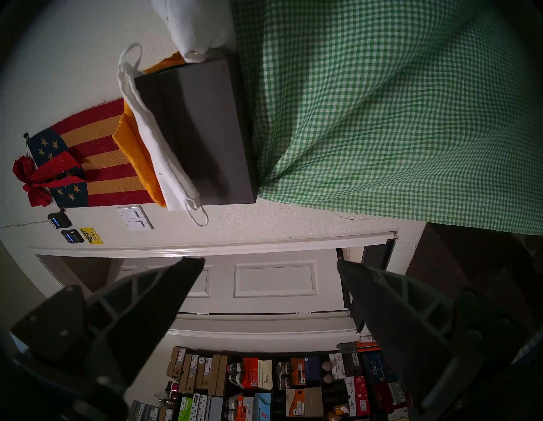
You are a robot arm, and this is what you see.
[request] Distance of the point at column 352, row 388 from the lens (m)? Leave out the unit.
[reply] 1.199
[request] How much distance separates the camera from the point at column 217, row 382 (m)? Leave out the unit.
[reply] 1.340
[request] am i right that the point at column 339, row 32 is further from camera than the point at column 366, row 367
[reply] No.
